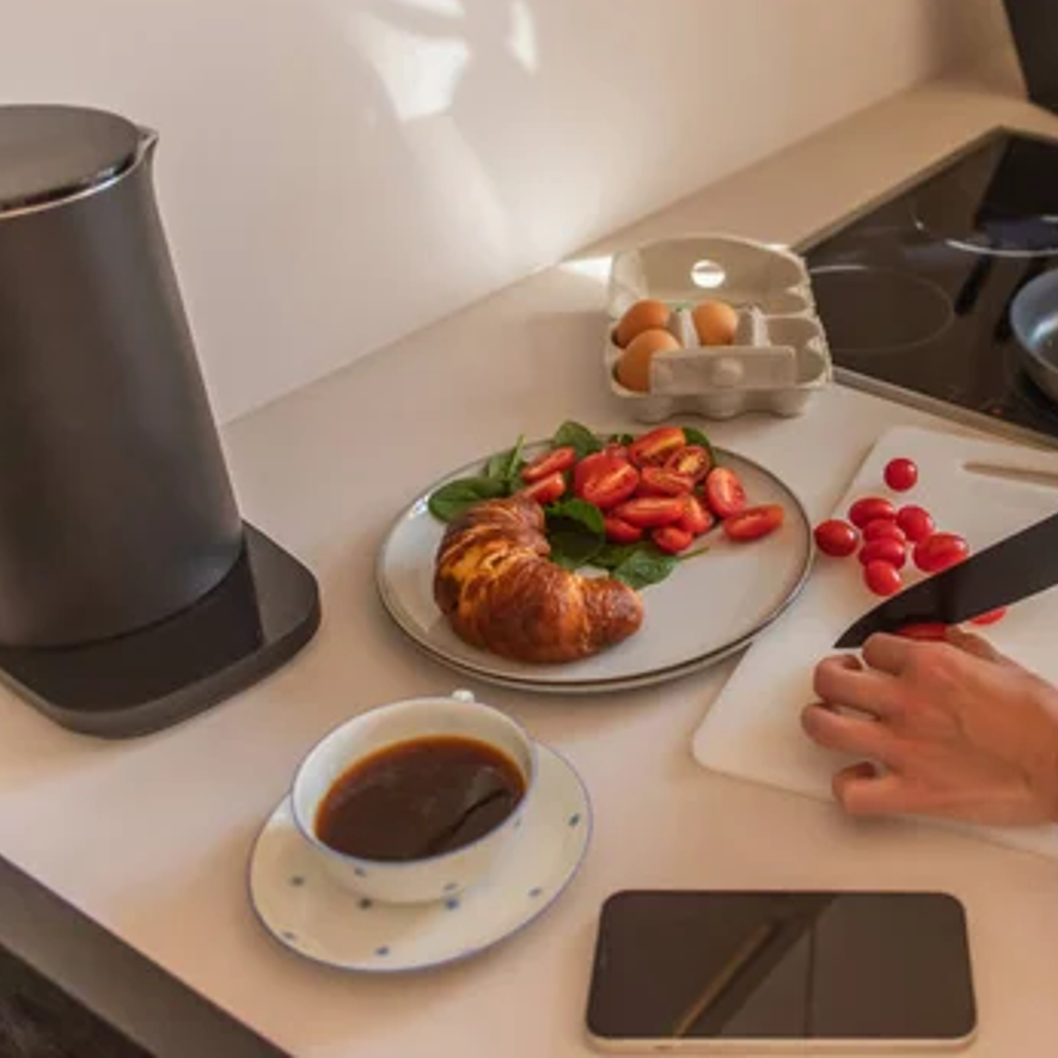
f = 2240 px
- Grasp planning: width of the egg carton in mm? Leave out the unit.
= 139
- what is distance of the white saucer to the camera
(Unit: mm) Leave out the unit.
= 969
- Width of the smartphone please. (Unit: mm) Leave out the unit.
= 66
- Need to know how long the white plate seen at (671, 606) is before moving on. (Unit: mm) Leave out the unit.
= 210
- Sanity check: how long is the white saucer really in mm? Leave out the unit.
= 144
